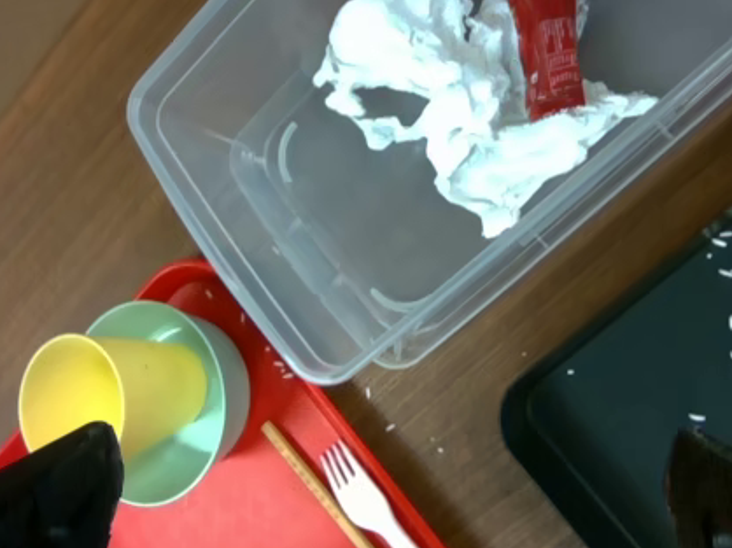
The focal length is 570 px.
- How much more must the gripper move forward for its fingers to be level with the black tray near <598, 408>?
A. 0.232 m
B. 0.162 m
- B. 0.162 m
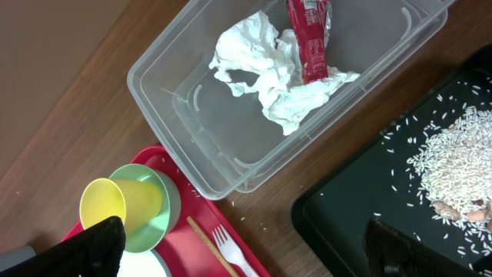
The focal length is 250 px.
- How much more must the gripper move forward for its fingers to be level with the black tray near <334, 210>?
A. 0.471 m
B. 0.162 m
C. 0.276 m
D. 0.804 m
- B. 0.162 m
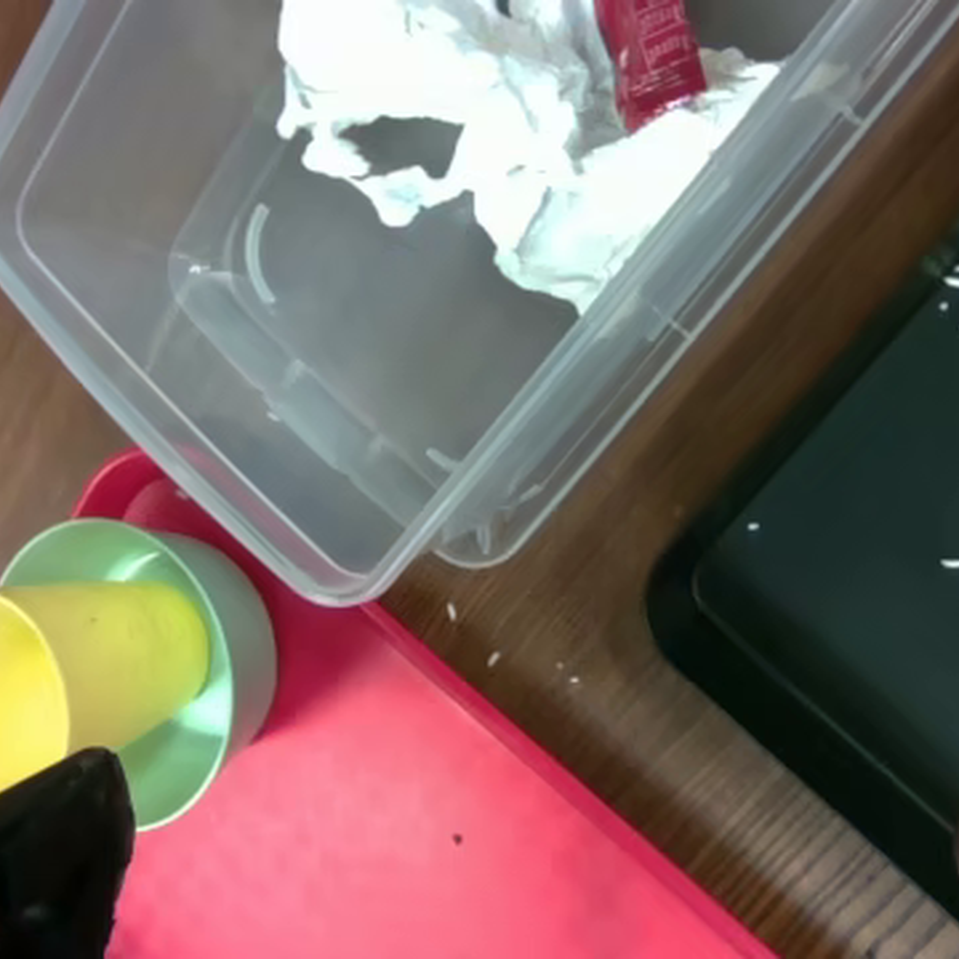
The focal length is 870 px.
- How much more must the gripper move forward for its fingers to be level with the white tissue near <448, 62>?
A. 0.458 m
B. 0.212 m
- B. 0.212 m
